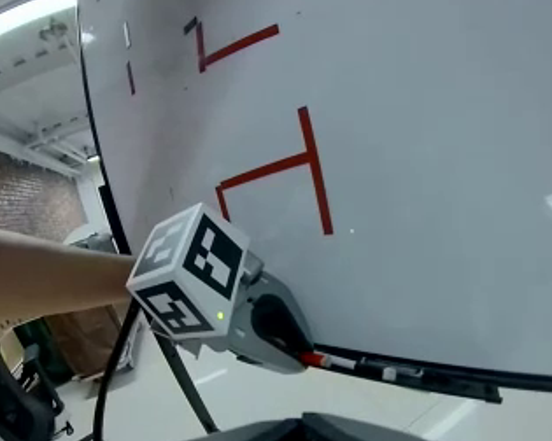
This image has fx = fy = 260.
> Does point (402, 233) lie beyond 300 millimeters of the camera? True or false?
False
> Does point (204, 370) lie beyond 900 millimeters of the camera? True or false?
True
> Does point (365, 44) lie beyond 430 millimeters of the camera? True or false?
False
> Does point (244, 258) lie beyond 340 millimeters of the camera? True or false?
False
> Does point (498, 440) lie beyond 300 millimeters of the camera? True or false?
True
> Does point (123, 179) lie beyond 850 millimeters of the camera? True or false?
False
